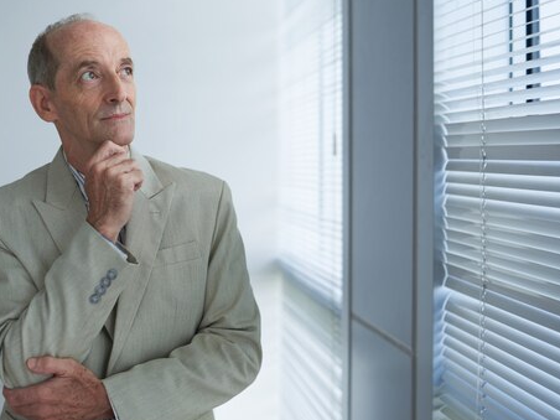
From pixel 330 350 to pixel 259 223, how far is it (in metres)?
0.98

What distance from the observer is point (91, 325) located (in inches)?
49.4

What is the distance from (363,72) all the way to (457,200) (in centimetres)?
60

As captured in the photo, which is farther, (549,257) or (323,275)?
(323,275)

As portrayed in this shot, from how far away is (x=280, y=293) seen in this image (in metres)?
3.25

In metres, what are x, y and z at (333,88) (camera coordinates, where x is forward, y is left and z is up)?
(2.32, -0.18, 0.41)

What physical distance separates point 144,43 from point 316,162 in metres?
1.06

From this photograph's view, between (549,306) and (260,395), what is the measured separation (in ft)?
7.54

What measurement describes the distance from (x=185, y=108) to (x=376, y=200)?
1578 millimetres

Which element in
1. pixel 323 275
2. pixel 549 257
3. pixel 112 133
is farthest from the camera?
pixel 323 275

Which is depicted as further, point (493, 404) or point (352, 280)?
point (352, 280)

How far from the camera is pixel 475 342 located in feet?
4.39

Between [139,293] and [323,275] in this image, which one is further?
[323,275]

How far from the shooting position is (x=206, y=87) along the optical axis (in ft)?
10.3

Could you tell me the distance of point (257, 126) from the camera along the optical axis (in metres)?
3.19

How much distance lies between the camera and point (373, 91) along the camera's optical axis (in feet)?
5.87

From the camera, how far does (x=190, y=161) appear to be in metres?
3.15

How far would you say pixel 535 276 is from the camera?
114 cm

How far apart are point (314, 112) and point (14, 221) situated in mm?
1493

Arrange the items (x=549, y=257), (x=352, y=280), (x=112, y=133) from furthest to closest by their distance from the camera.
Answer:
(x=352, y=280) → (x=112, y=133) → (x=549, y=257)

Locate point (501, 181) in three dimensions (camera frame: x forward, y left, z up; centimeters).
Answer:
(123, -39, 5)

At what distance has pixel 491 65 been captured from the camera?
1299mm

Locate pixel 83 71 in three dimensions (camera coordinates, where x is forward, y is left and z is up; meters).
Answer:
(1.30, 0.38, 0.27)
